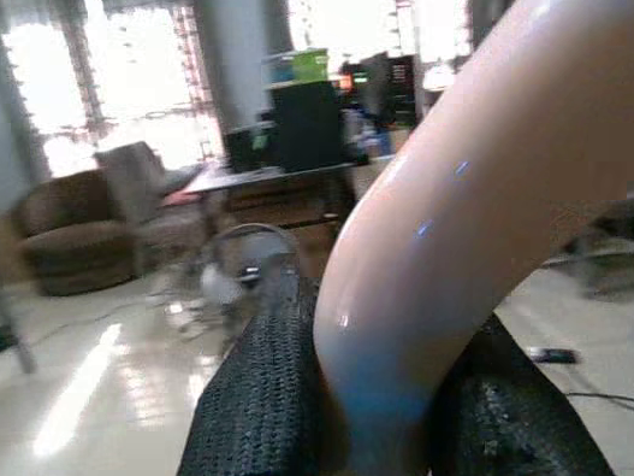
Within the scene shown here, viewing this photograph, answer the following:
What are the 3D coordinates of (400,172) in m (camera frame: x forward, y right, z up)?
(0.065, 0.011, 0.008)

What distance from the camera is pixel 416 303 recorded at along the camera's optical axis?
61 millimetres

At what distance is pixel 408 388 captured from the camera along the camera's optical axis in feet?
0.212

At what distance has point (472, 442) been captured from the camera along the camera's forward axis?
0.060 meters

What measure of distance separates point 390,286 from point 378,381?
0.013 metres

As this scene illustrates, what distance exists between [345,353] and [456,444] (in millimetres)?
18

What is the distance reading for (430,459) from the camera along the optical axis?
0.231 ft

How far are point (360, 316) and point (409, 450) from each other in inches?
0.88

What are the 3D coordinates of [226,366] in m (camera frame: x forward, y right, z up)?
(0.068, -0.013, -0.018)

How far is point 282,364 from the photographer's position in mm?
63

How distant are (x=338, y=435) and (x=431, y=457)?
1.4 centimetres

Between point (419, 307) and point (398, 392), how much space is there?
12 mm

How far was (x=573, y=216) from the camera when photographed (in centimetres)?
6.0

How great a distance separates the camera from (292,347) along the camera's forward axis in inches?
2.62

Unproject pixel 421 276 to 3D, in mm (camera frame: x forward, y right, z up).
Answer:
(60, 13, -5)

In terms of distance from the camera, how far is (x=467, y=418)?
0.202ft

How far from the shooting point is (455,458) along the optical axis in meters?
0.063
